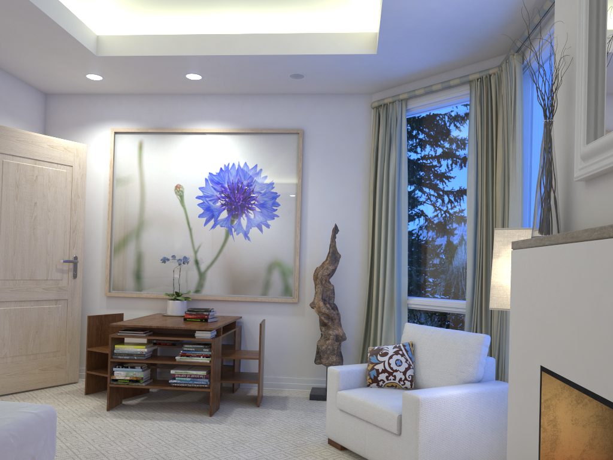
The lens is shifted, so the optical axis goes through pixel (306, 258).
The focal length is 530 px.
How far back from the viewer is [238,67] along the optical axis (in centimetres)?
395

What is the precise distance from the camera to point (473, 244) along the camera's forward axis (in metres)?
3.64

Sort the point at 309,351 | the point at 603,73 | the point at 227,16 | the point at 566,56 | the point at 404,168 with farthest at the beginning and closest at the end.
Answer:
the point at 309,351 → the point at 404,168 → the point at 227,16 → the point at 566,56 → the point at 603,73

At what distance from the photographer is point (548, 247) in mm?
1415

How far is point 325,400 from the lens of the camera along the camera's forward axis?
162 inches

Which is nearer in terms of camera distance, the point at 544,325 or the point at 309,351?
the point at 544,325

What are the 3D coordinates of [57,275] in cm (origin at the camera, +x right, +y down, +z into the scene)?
(-202, 14, 431)

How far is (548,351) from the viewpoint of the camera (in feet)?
4.58

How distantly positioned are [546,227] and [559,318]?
1.02 ft

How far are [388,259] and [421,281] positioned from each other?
31cm

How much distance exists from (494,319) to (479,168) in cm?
103

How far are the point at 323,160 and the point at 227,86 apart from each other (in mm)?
994

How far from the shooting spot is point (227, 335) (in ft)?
14.8

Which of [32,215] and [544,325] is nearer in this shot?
[544,325]

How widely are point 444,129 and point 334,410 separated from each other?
2.26m

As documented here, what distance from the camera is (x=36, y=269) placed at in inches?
164

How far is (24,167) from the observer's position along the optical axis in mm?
4086

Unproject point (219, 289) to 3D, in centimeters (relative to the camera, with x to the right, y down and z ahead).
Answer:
(-74, 27, 452)

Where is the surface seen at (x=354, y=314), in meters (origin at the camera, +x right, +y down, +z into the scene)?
(0.40, 0.47, 4.43)

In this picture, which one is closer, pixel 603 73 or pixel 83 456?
pixel 603 73

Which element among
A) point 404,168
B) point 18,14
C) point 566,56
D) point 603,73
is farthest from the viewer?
point 404,168

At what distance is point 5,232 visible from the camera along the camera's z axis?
3973 mm

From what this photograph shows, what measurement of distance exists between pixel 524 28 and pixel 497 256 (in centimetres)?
185
